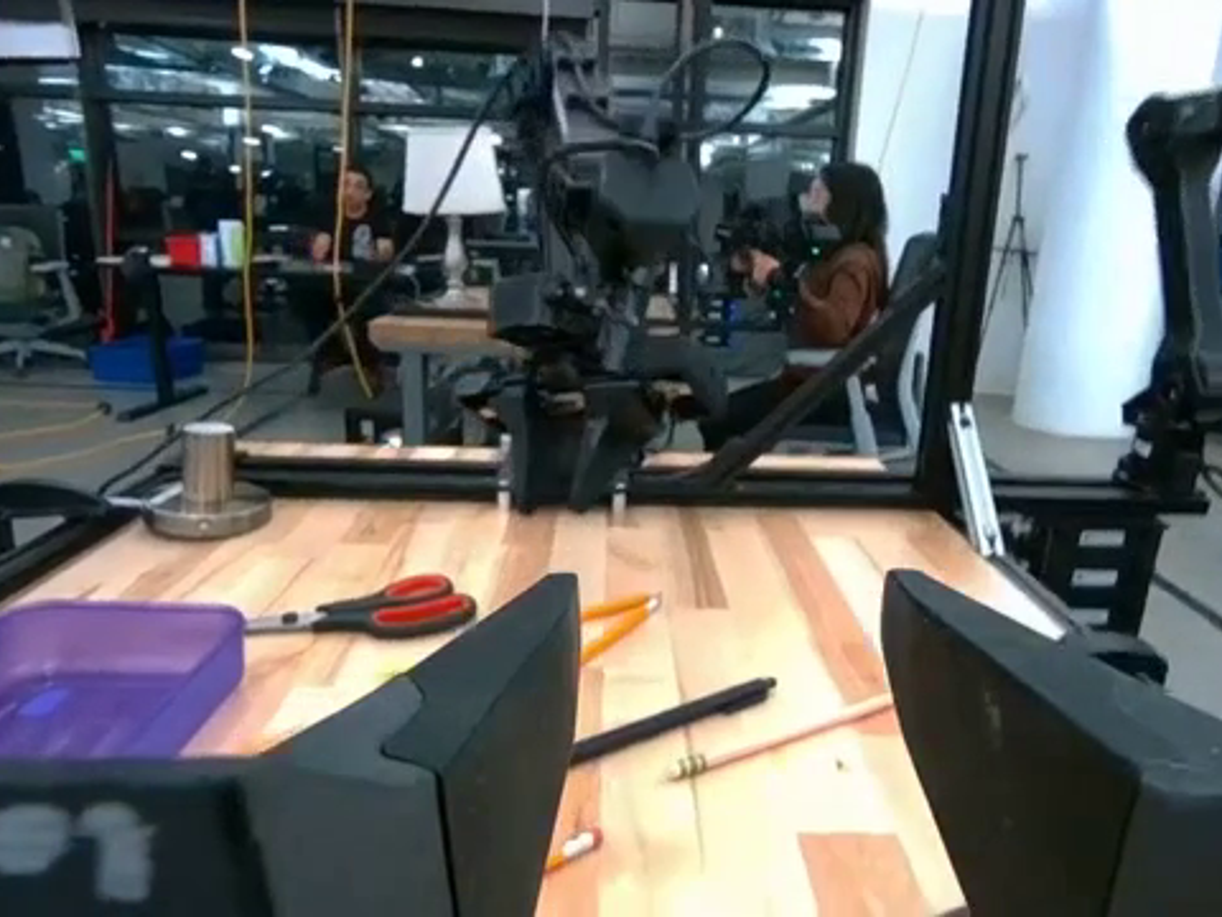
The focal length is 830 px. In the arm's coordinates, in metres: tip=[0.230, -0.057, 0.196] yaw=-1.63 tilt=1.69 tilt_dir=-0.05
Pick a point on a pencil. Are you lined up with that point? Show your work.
Pencil: at (691, 765)
Going straight down, the gripper lands: below the picture
Error right in the picture ≈ 0.015 m
Error up in the picture ≈ 0.265 m
Picture right, in the arm's axes = (cos(yaw), sin(yaw)) = (cos(-1.63), sin(-1.63)) = (-0.059, -0.998)
Picture up, in the arm's axes = (-sin(yaw), cos(yaw)) = (0.998, -0.059)
Move = error right * picture right + error up * picture up = 0.015 * (-0.059, -0.998) + 0.265 * (0.998, -0.059) = (0.264, -0.031) m
Target = tip + move = (0.230, -0.057) + (0.264, -0.031) = (0.494, -0.088) m
Distance to move = sqrt(0.264^2 + (-0.031)^2) = 0.266 m
Lined up (within 0.02 m)? 0.266 >= 0.02, so no
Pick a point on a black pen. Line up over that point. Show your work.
Black pen: at (742, 696)
Going straight down, the gripper lands: below the picture
Error right in the picture ≈ 0.046 m
Error up in the picture ≈ 0.324 m
Picture right, in the arm's axes = (cos(yaw), sin(yaw)) = (cos(-1.63), sin(-1.63)) = (-0.059, -0.998)
Picture up, in the arm's axes = (-sin(yaw), cos(yaw)) = (0.998, -0.059)
Move = error right * picture right + error up * picture up = 0.046 * (-0.059, -0.998) + 0.324 * (0.998, -0.059) = (0.321, -0.065) m
Target = tip + move = (0.230, -0.057) + (0.321, -0.065) = (0.551, -0.122) m
Distance to move = sqrt(0.321^2 + (-0.065)^2) = 0.328 m
Lined up before moving (within 0.02 m)? 0.328 >= 0.02, so no
